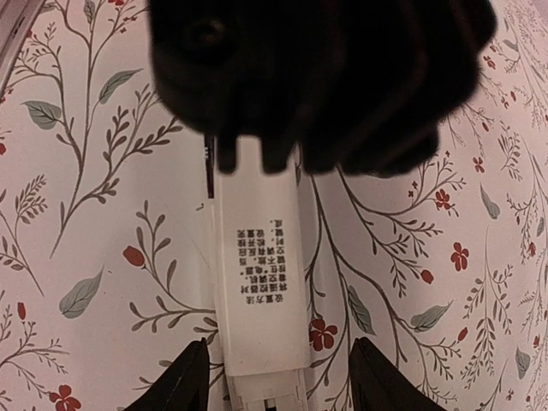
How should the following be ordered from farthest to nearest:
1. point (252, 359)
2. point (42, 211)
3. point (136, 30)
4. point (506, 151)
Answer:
point (506, 151), point (136, 30), point (42, 211), point (252, 359)

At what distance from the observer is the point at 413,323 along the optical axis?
134 mm

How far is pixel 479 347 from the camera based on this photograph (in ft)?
0.46

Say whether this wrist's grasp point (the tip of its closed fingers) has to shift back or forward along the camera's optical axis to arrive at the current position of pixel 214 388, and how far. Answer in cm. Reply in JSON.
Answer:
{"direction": "forward", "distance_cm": 1.7}

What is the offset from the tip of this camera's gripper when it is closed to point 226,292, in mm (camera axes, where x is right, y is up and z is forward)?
(-17, 25, -5)

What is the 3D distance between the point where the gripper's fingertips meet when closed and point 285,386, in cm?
1.5

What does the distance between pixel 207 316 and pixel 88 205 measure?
2.92 inches

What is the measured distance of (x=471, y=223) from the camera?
0.15 m

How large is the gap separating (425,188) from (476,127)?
3.22 inches

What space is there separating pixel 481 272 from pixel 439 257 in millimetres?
41

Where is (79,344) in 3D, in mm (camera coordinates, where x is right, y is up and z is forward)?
(-89, -64, 102)

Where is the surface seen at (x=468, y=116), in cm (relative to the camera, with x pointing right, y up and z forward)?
(14.1, 6.4, 17.5)

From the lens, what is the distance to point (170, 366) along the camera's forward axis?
7.3 centimetres

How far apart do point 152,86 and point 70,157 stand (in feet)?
0.18

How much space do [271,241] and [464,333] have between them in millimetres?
140

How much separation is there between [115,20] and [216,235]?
15.4 centimetres

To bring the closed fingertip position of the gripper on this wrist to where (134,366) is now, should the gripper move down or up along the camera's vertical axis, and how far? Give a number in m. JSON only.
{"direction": "down", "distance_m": 0.020}

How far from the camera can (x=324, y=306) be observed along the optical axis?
0.13 metres

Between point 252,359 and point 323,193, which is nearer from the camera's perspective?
point 252,359

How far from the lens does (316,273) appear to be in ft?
0.43

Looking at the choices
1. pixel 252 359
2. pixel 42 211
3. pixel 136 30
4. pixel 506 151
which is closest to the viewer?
pixel 252 359

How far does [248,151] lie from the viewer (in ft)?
0.33

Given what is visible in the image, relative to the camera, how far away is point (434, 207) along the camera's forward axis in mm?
151

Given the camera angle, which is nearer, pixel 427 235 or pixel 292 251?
pixel 292 251

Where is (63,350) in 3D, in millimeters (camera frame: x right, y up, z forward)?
(-98, -68, 99)

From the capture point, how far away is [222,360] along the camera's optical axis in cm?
11.4

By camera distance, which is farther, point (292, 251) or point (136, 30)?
point (136, 30)
